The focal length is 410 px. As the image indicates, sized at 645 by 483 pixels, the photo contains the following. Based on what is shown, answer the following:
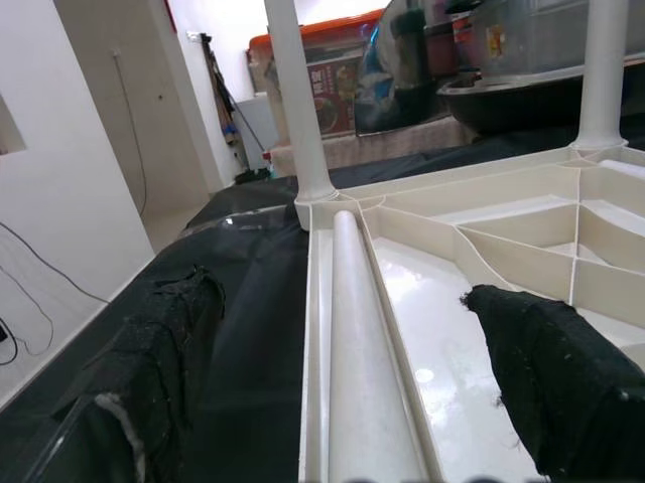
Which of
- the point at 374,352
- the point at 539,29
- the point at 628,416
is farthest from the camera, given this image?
the point at 539,29

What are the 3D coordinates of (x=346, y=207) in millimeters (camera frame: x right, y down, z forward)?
(24, -36, 446)

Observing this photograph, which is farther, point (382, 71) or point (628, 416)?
point (382, 71)

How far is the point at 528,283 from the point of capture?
0.896 ft

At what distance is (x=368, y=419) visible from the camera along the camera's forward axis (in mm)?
160

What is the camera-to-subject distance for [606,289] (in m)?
0.23

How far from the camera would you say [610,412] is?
0.06 meters

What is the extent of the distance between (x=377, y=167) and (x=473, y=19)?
0.40m

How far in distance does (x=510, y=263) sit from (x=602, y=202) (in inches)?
6.41

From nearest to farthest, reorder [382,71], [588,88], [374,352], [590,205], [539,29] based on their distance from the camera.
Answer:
[374,352]
[590,205]
[588,88]
[539,29]
[382,71]

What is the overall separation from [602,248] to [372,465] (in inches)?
9.45

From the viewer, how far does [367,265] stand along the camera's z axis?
0.31m

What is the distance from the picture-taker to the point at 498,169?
1.536 ft

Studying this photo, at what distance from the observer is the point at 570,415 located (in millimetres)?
67

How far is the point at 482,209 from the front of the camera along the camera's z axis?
418mm

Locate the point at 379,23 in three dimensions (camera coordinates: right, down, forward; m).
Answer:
(0.130, -0.510, 0.961)

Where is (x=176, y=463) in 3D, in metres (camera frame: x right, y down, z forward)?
(-0.027, 0.040, 0.074)

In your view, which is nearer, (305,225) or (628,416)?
(628,416)

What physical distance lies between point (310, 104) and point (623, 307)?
329mm

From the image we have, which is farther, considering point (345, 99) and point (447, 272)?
point (345, 99)

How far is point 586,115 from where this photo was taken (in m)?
0.45

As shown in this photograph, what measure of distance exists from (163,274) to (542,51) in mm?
633

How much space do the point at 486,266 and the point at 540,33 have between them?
1.723 feet
